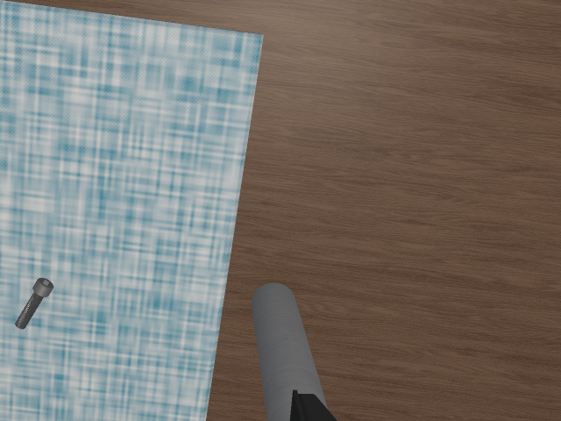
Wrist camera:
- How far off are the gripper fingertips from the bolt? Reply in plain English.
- 7.1 in in a straight line.
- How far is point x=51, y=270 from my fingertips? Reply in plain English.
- I'd put it at 7.1 in.
